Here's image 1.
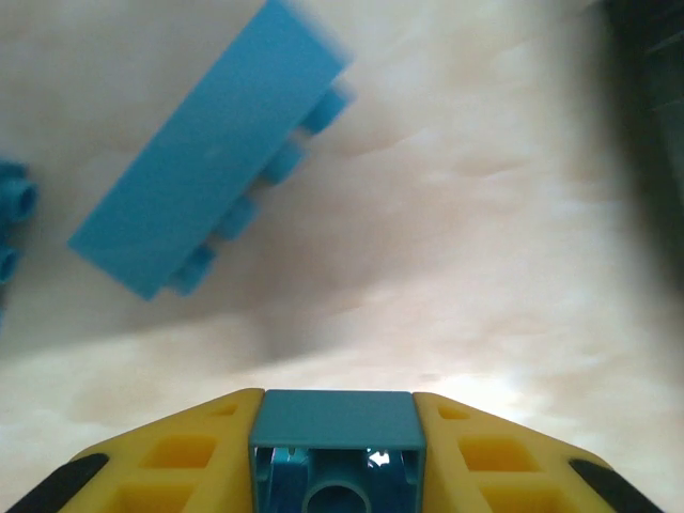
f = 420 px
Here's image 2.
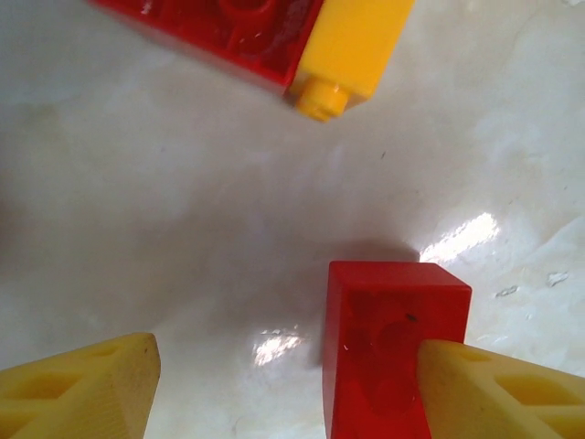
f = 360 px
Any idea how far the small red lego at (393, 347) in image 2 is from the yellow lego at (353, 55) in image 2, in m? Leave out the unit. 0.07
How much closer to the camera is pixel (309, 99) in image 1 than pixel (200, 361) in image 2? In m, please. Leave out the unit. 0.03
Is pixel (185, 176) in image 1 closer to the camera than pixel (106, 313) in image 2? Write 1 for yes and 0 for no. 1
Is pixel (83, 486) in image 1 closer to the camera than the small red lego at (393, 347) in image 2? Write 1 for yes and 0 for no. 1
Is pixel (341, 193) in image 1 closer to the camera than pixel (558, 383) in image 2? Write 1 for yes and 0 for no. 0
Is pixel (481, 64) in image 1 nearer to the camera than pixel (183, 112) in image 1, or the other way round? pixel (183, 112) in image 1
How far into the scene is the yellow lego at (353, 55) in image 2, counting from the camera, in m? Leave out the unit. 0.07
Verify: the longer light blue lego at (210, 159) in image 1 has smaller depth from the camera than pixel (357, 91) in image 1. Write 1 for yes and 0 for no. 1
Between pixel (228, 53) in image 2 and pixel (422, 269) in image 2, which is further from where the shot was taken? pixel (422, 269) in image 2
